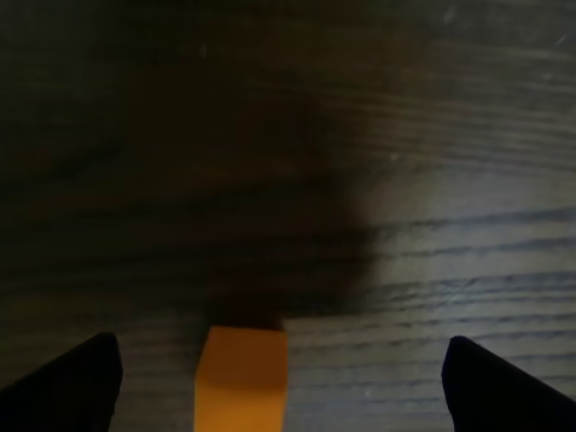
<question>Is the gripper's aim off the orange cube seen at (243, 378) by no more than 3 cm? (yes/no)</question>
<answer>yes</answer>
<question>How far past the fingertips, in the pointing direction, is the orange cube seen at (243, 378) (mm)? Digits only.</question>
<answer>5</answer>
